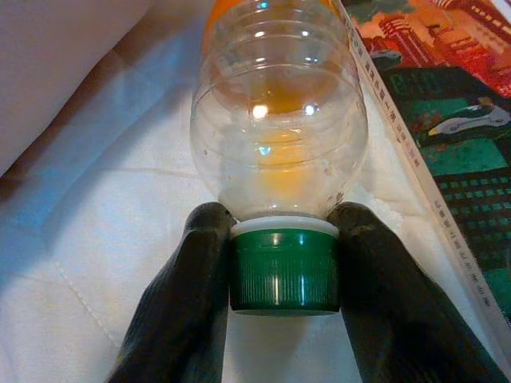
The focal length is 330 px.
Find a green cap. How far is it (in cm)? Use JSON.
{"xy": [283, 267], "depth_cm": 7.5}
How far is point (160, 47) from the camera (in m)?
0.151
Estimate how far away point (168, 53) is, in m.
0.150
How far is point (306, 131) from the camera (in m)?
0.093
